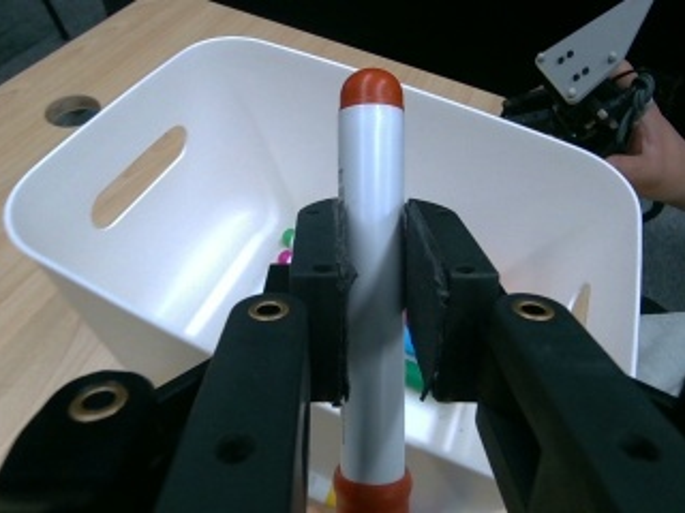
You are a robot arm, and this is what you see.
1. How much distance separates the camera from the red marker near (369,266)? No need to be exact.
11 centimetres
2. How much is the distance from the white bin near (489,150) to the red marker near (369,266)? No need to be exact.
18 centimetres
3. Distance of the point at (257,420) from the lens? No need to be exact.
6 centimetres
4. What is the distance between the camera and the point at (198,140)? No need to be exact.
30 centimetres
5. Can you tell how far the white bin near (489,150) is from the camera? No need to be exact.
26 centimetres
